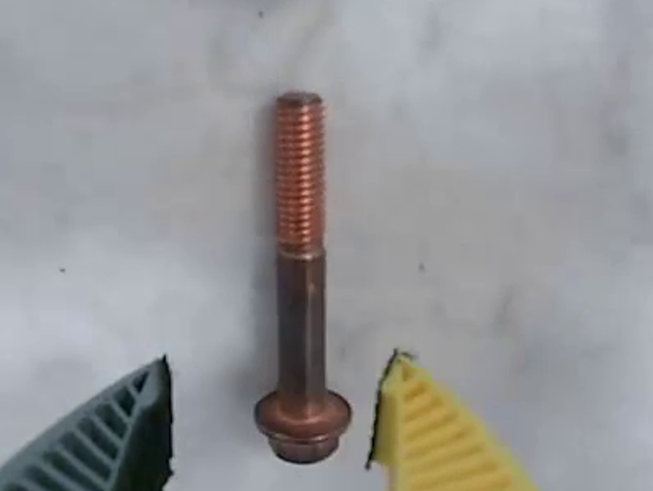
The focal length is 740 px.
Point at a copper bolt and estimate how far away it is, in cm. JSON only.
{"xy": [301, 281], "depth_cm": 15.0}
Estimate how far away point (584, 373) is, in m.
0.170
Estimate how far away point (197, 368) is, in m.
0.167
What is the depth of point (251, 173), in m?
0.150
